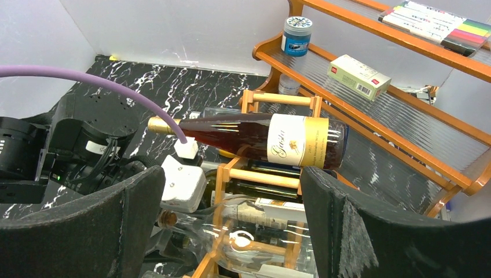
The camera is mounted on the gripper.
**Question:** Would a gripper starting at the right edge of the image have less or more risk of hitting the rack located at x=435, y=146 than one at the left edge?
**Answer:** more

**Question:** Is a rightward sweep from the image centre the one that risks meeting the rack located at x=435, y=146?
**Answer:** yes

